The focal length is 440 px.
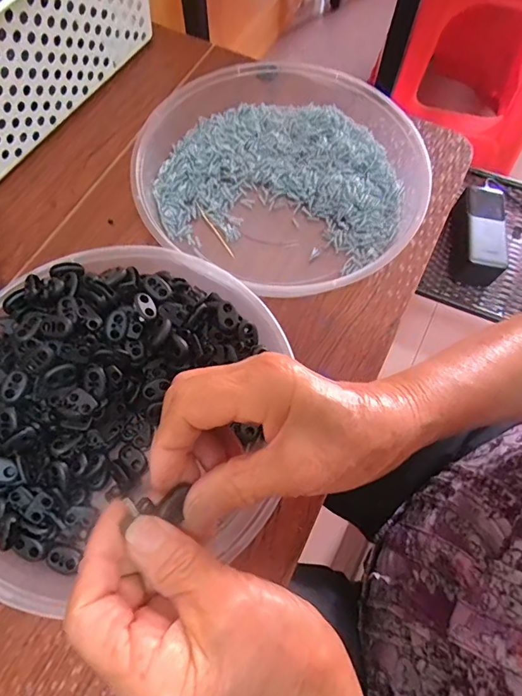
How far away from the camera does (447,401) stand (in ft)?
0.72

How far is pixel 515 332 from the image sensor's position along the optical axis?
0.868ft

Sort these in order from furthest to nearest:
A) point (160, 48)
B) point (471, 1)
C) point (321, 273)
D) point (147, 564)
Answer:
1. point (471, 1)
2. point (160, 48)
3. point (321, 273)
4. point (147, 564)

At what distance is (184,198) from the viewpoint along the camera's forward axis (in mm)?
376

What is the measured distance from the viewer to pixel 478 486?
0.31m

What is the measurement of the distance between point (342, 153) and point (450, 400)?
26.3cm

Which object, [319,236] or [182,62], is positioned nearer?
[319,236]

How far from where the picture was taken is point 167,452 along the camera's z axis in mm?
195

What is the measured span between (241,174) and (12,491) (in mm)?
299

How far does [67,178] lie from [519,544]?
42.7cm

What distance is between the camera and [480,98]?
1.19 meters

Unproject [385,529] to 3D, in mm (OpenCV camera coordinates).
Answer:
(105, 152, 370)

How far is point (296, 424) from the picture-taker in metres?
0.19

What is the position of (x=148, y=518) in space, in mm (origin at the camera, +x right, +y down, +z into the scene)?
(-50, 75, 196)

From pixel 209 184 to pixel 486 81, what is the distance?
1.04 meters

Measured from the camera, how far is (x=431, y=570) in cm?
29.7

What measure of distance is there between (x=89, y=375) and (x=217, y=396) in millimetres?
125

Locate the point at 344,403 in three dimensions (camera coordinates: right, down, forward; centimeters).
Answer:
(3.7, 2.5, 19.6)

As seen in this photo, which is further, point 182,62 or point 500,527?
point 182,62

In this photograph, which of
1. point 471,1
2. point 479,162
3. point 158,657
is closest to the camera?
point 158,657

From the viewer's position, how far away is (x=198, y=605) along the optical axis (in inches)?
6.71

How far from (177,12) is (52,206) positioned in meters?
0.59
